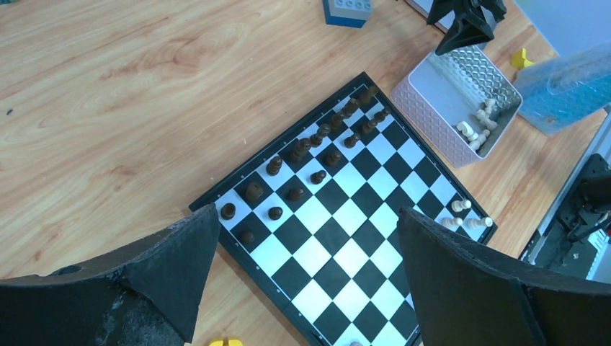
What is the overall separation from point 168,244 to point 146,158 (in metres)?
0.311

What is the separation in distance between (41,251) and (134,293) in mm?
333

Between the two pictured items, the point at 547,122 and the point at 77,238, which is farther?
the point at 547,122

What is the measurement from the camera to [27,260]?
0.308 m

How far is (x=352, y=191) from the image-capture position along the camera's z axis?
0.414 meters

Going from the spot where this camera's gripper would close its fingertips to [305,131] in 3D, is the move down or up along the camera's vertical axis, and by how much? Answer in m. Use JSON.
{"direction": "up", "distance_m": 0.076}

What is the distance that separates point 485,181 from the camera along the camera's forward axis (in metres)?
0.520

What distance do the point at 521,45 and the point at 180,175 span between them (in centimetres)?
70.9

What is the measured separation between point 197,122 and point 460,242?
0.363 meters

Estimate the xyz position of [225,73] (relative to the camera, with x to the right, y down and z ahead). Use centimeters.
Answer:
(-11.6, -13.9, 42.3)

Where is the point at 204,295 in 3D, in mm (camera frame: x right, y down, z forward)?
(-119, 134, 349)

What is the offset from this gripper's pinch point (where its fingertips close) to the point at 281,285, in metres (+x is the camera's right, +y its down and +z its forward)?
(-0.033, 0.109, 0.208)

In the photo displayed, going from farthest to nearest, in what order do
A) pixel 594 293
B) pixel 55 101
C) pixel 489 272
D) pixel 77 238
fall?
pixel 55 101 > pixel 77 238 > pixel 489 272 > pixel 594 293

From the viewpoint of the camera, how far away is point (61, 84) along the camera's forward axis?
0.357m

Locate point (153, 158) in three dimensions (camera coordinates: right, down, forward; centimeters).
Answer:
(-18.8, -2.0, 36.8)

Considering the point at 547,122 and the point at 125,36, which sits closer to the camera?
the point at 125,36

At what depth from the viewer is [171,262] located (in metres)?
0.098

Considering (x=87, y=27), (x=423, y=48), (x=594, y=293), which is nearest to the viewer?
(x=594, y=293)

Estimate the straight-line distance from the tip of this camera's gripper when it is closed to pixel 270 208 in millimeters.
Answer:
230

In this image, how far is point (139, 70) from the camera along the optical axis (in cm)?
38.8

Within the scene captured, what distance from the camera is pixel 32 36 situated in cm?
36.0

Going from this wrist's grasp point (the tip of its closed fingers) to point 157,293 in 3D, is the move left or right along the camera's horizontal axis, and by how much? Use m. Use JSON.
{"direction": "left", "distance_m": 0.043}

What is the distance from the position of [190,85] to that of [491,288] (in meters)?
0.413

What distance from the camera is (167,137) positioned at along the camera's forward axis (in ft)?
1.243

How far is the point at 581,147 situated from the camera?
2.039 feet

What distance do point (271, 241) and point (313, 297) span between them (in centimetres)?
8.2
